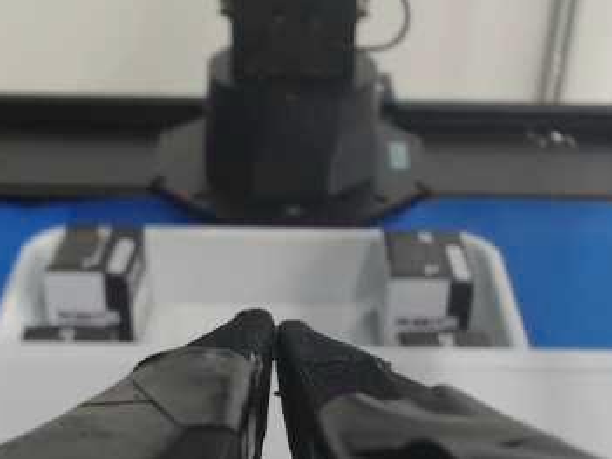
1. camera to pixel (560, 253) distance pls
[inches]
29.5 in
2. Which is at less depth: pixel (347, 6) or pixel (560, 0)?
pixel (347, 6)
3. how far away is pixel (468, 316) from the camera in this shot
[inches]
25.2 in
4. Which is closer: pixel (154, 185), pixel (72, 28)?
pixel (154, 185)
